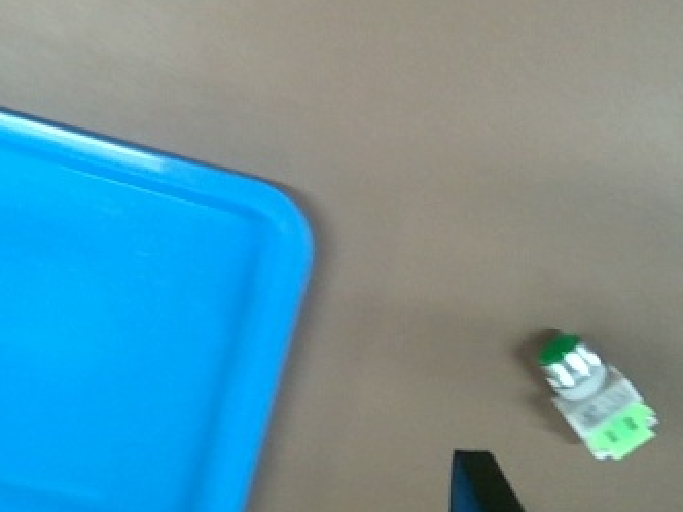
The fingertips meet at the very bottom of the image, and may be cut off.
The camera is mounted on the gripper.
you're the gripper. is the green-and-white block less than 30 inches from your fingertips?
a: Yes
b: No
a
